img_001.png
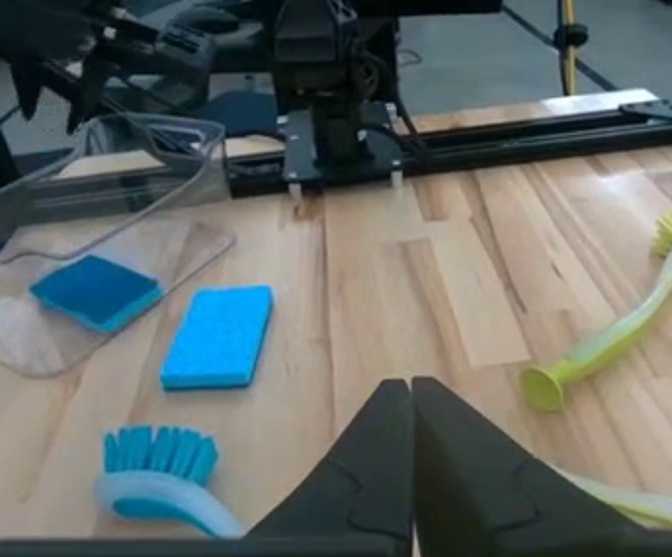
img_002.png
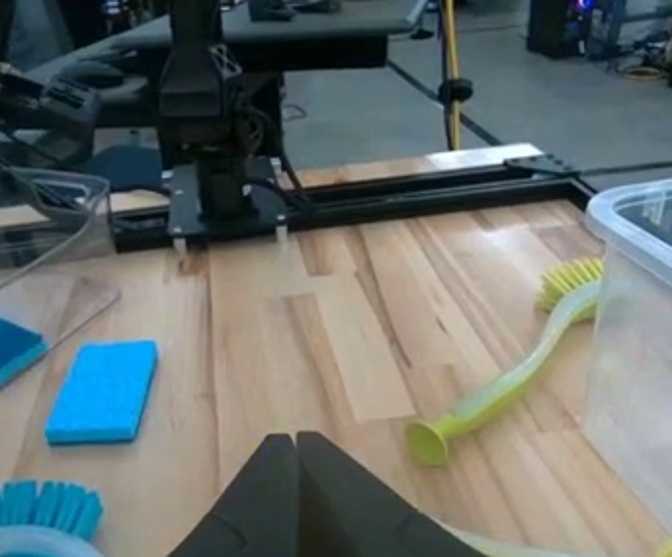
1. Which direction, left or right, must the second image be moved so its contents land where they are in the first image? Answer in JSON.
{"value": "right"}
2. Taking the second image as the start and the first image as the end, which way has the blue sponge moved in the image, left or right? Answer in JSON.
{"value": "right"}
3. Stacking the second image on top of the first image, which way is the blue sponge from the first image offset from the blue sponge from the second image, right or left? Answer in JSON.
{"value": "right"}
